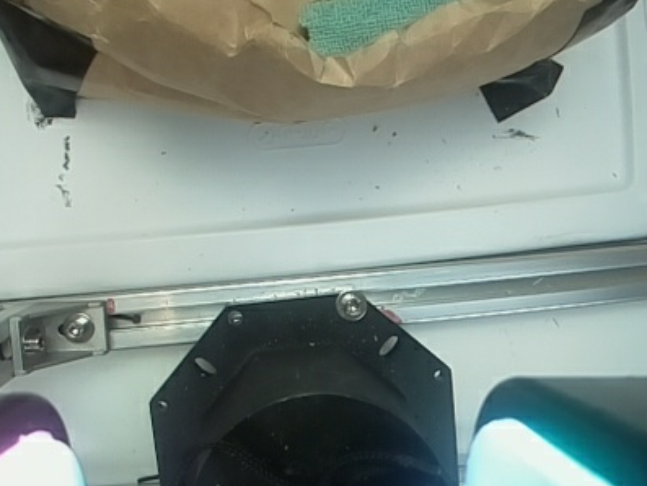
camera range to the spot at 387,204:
27.4 centimetres
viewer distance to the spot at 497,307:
27.9 centimetres
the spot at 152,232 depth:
26.3 centimetres
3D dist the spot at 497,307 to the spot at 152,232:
17.7 centimetres
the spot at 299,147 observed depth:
27.0 centimetres
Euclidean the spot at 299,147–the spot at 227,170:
3.8 centimetres
